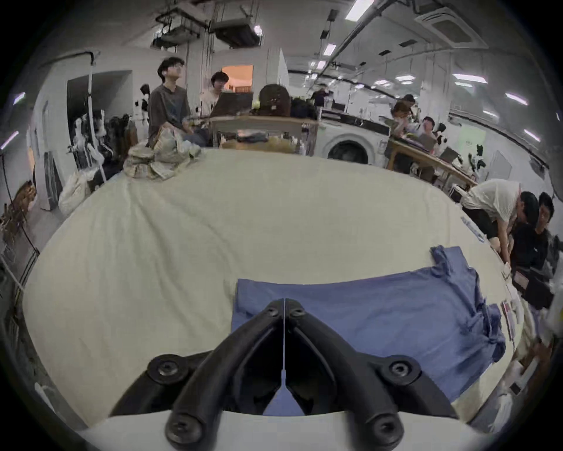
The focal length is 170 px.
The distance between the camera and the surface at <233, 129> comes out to 122.2 cm.
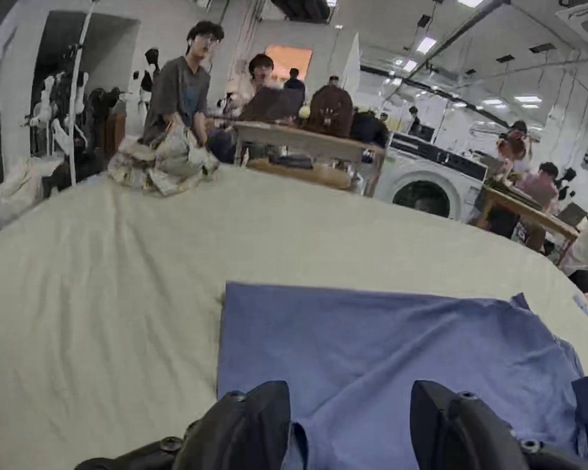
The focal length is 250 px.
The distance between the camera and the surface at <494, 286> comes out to 47.5 cm.
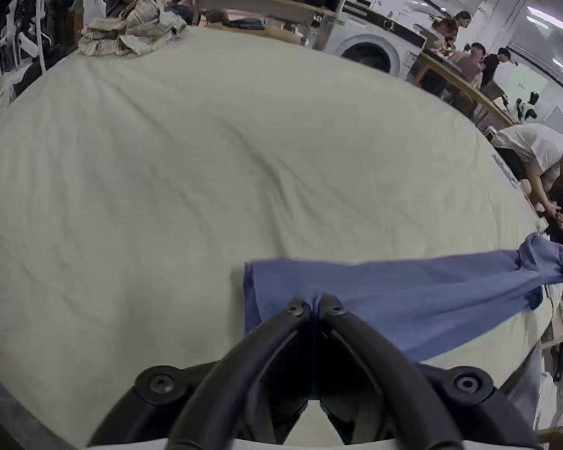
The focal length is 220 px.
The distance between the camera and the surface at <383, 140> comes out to 36.0 cm.
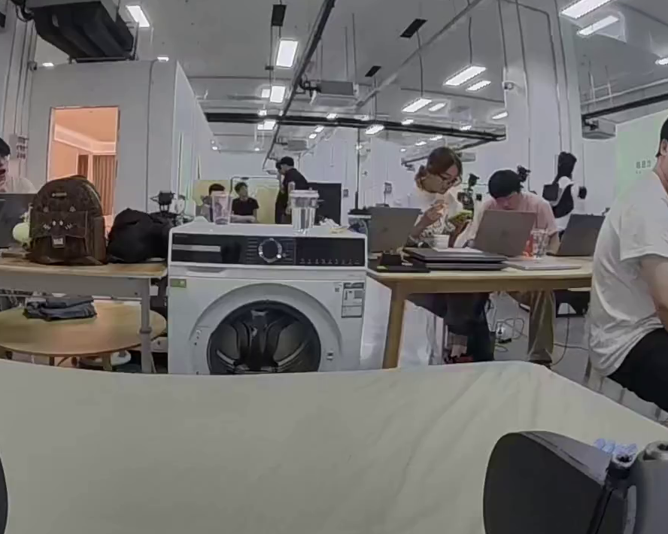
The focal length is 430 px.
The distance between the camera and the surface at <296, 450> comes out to 58.5 cm.
